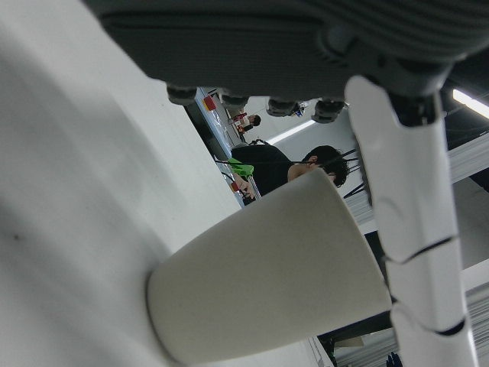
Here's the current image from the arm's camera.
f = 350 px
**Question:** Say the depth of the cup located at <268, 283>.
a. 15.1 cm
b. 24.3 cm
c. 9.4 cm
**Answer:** a. 15.1 cm

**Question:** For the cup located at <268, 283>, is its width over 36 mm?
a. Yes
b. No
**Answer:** a. Yes

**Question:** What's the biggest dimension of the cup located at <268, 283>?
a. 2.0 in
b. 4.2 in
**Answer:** b. 4.2 in

